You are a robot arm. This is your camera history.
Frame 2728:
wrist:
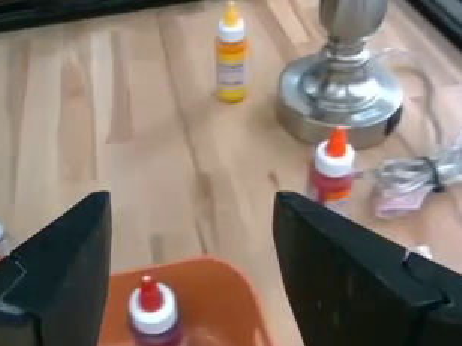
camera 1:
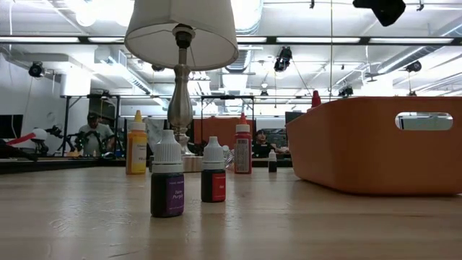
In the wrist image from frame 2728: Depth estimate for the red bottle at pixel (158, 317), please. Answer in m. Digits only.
0.289
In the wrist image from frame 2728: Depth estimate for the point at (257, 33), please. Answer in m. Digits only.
0.665
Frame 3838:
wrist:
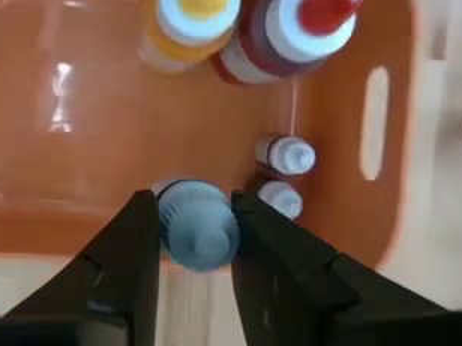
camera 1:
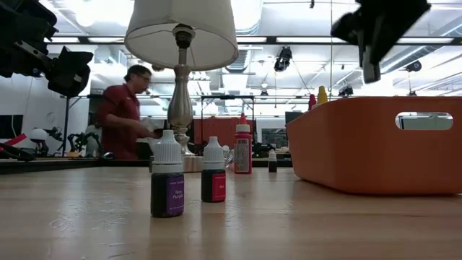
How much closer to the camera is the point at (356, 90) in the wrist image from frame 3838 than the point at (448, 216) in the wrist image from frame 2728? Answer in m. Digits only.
0.237
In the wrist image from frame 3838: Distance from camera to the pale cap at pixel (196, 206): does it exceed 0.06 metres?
Yes.
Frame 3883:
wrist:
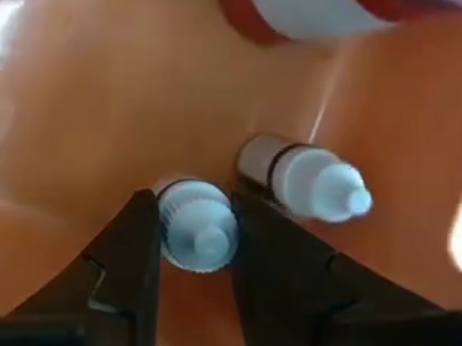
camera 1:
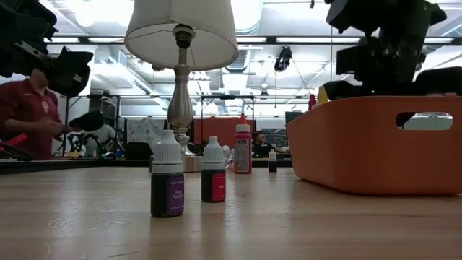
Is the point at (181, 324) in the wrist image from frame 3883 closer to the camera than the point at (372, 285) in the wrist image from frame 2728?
No.
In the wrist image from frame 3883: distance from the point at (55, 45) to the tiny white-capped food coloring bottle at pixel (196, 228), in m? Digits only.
0.072
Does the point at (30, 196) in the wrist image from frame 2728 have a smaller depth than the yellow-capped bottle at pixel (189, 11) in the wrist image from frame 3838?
No.
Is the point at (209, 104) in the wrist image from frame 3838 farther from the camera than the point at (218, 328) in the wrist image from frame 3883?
Yes.
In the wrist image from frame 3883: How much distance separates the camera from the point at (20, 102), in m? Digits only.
0.128
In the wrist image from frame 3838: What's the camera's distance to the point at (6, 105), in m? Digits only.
0.234
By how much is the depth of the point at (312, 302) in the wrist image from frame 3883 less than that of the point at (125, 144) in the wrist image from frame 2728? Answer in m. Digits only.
0.451
